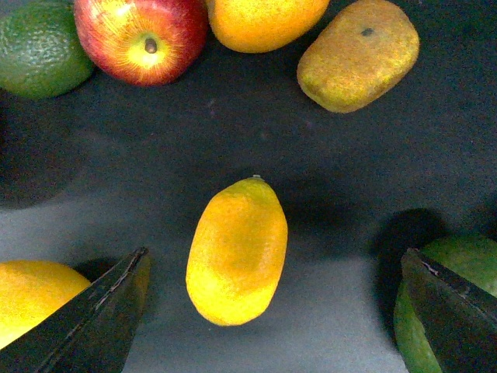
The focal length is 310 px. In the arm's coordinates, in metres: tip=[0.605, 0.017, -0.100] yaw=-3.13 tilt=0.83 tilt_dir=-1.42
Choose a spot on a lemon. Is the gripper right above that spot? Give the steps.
Lemon: pixel (238, 249)
Where the gripper would land: (280, 269)
Offset right in the picture ≈ -0.021 m
Offset up in the picture ≈ 0.008 m
Picture right, in the arm's axes = (cos(yaw), sin(yaw)) = (cos(-3.13), sin(-3.13)) = (-1.000, -0.012)
Picture up, in the arm's axes = (-sin(yaw), cos(yaw)) = (0.012, -1.000)
Move = offset right · picture right + offset up · picture up = -0.021 · (-1.000, -0.012) + 0.008 · (0.012, -1.000) = (0.021, -0.008) m
Goal = tip + move = (0.605, 0.017) + (0.021, -0.008) = (0.626, 0.009) m
Length of the move = √(0.021² + (-0.008)²) = 0.022 m
Lined up (within 0.02 m)? 0.022 ≥ 0.02, so no
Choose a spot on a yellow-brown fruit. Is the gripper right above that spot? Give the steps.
Yellow-brown fruit: pixel (356, 54)
Where the gripper would land: (280, 269)
Offset right in the picture ≈ 0.045 m
Offset up in the picture ≈ 0.117 m
Picture right, in the arm's axes = (cos(yaw), sin(yaw)) = (cos(-3.13), sin(-3.13)) = (-1.000, -0.012)
Picture up, in the arm's axes = (-sin(yaw), cos(yaw)) = (0.012, -1.000)
Move = offset right · picture right + offset up · picture up = 0.045 · (-1.000, -0.012) + 0.117 · (0.012, -1.000) = (-0.044, -0.118) m
Goal = tip + move = (0.605, 0.017) + (-0.044, -0.118) = (0.561, -0.101) m
Length of the move = √((-0.044)² + (-0.118)²) = 0.126 m
Lined up (within 0.02 m)? 0.126 ≥ 0.02, so no
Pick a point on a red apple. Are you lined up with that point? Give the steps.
Red apple: pixel (141, 39)
Where the gripper would land: (280, 269)
Offset right in the picture ≈ -0.077 m
Offset up in the picture ≈ 0.127 m
Picture right, in the arm's axes = (cos(yaw), sin(yaw)) = (cos(-3.13), sin(-3.13)) = (-1.000, -0.012)
Picture up, in the arm's axes = (-sin(yaw), cos(yaw)) = (0.012, -1.000)
Move = offset right · picture right + offset up · picture up = -0.077 · (-1.000, -0.012) + 0.127 · (0.012, -1.000) = (0.079, -0.126) m
Goal = tip + move = (0.605, 0.017) + (0.079, -0.126) = (0.684, -0.109) m
Length of the move = √(0.079² + (-0.126)²) = 0.149 m
Lined up (within 0.02 m)? 0.149 ≥ 0.02, so no
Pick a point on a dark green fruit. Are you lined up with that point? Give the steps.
Dark green fruit: pixel (43, 47)
Where the gripper would land: (280, 269)
Offset right in the picture ≈ -0.150 m
Offset up in the picture ≈ 0.137 m
Picture right, in the arm's axes = (cos(yaw), sin(yaw)) = (cos(-3.13), sin(-3.13)) = (-1.000, -0.012)
Picture up, in the arm's axes = (-sin(yaw), cos(yaw)) = (0.012, -1.000)
Move = offset right · picture right + offset up · picture up = -0.150 · (-1.000, -0.012) + 0.137 · (0.012, -1.000) = (0.152, -0.135) m
Goal = tip + move = (0.605, 0.017) + (0.152, -0.135) = (0.757, -0.118) m
Length of the move = √(0.152² + (-0.135)²) = 0.203 m
Lined up (within 0.02 m)? 0.203 ≥ 0.02, so no
